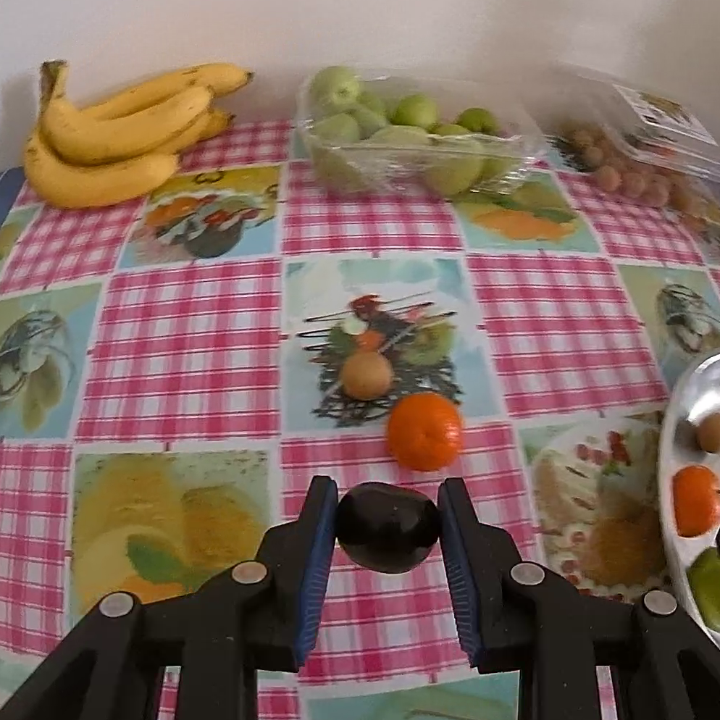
From the camera's viewpoint, the farther of the tangerine near x=424, y=425 and the dark cherry near x=388, y=526 is the tangerine.
For the tangerine near x=424, y=425, the width is 34 mm.
